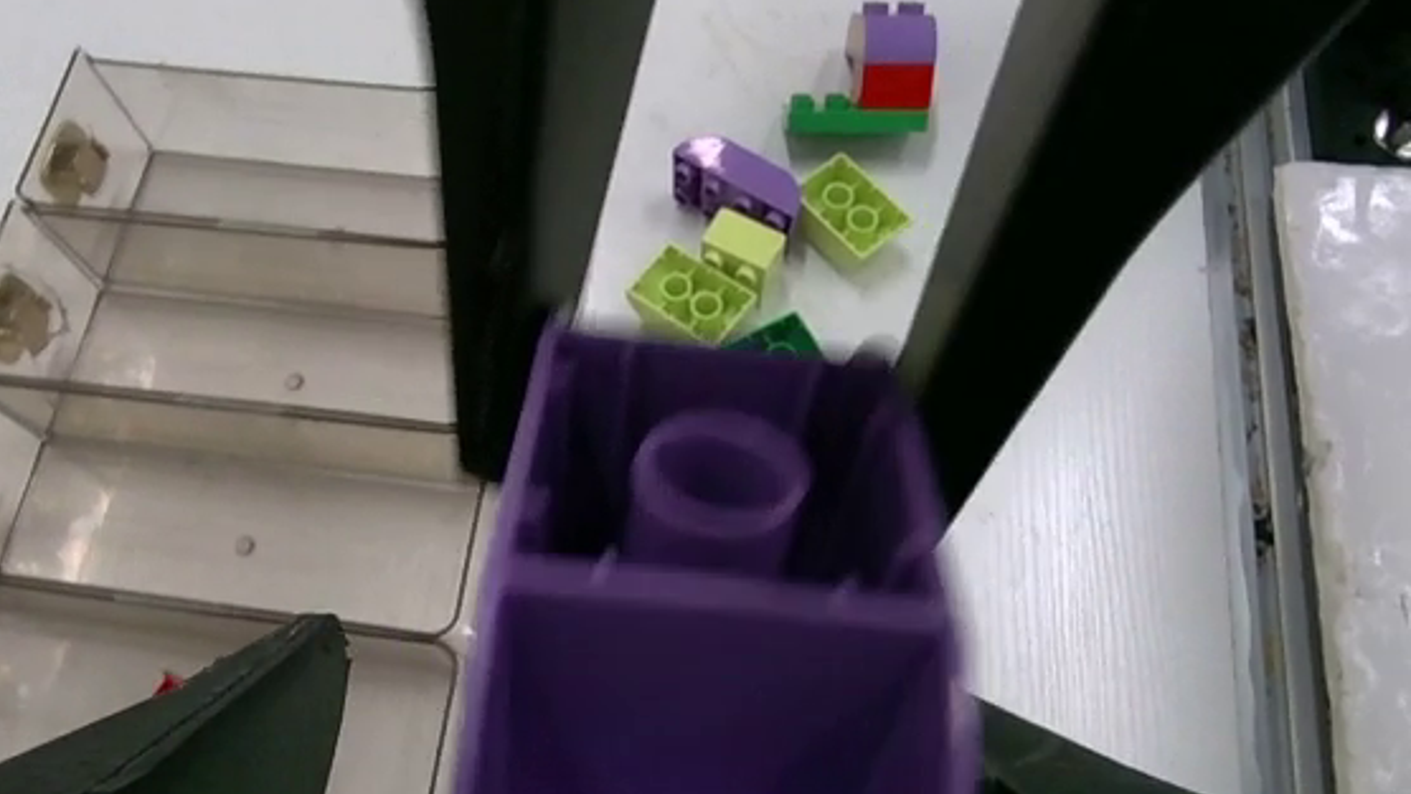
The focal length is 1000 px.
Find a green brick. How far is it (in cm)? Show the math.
Position in the image: (686, 298)
Endpoints: (643, 274), (734, 326)
Apparent span = √((734 − 643)² + (326 − 274)²) = 105 px
Physical span ≈ 4.6 cm
Distance = focal length × physical span / apparent span = 1000 × 4.6 / 105 = 43.8 cm
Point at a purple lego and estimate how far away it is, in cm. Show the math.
Position in the image: (719, 759)
Endpoints: (478, 644), (958, 687)
Apparent span = √((958 − 478)² + (687 − 644)²) = 482 px
Physical span ≈ 3.2 cm
Distance = focal length × physical span / apparent span = 1000 × 3.2 / 482 = 6.6 cm
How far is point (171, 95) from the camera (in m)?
0.459
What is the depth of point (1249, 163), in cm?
45.7
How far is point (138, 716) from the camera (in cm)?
10.3
